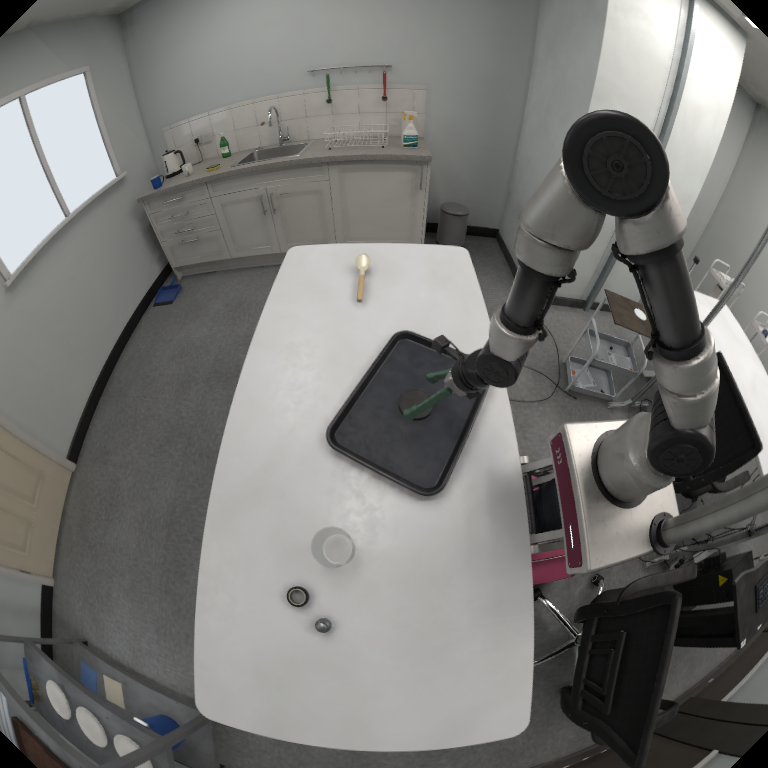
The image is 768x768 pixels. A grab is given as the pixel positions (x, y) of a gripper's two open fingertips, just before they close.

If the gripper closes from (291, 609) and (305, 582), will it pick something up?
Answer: Yes

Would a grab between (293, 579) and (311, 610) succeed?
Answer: Yes

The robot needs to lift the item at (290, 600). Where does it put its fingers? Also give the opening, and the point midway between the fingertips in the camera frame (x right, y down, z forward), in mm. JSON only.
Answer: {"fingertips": [[293, 582], [305, 610]], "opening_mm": 67, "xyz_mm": [-174, 438, 523]}

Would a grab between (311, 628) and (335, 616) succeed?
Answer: Yes

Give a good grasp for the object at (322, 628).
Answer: [[315, 615], [334, 632]]

